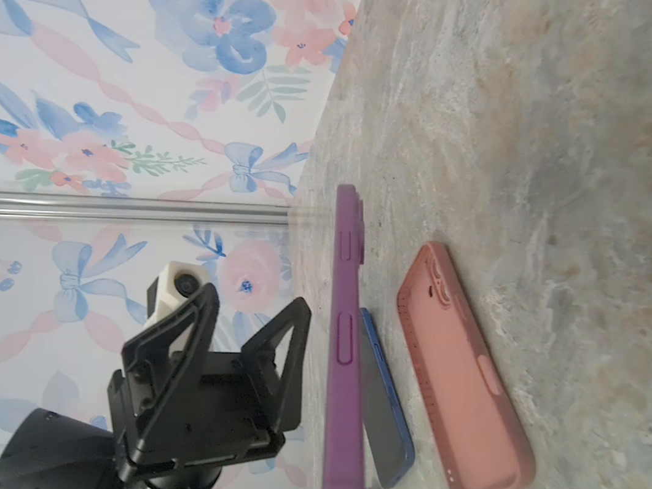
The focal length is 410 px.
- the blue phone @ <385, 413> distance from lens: 0.34 metres
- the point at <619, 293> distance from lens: 0.16 metres
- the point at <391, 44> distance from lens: 0.38 metres
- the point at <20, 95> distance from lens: 0.58 metres
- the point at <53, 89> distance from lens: 0.57 metres
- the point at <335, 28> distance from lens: 0.52 metres
